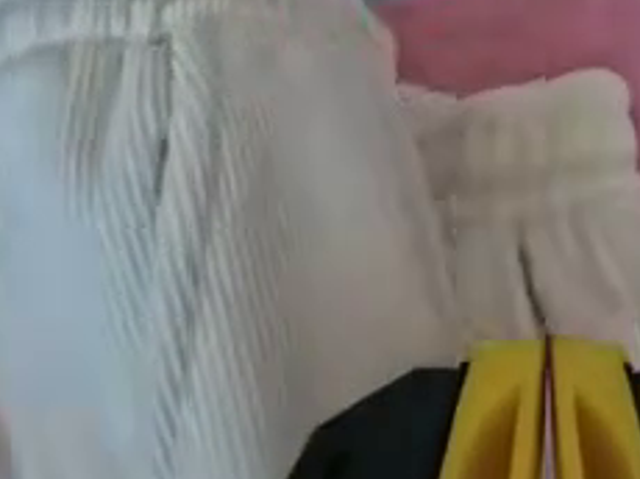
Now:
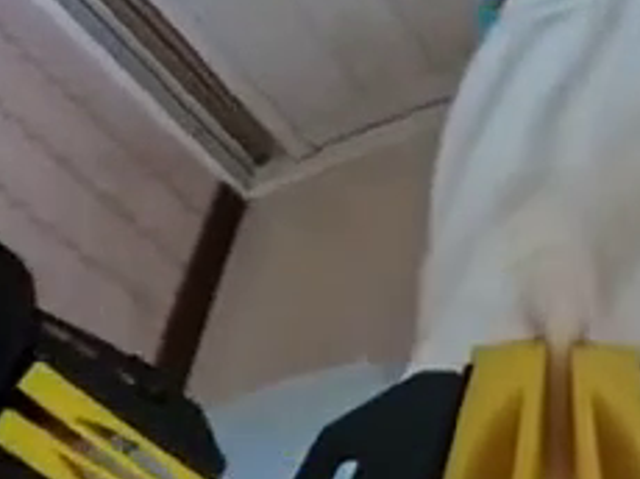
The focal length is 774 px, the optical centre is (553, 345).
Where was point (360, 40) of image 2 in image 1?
out of view
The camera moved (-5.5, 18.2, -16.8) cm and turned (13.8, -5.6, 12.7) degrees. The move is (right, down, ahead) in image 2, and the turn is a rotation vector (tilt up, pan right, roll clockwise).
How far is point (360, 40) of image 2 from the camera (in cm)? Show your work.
In image 1: out of view, so can't triangulate
Estimated depth ~ 121.5 cm
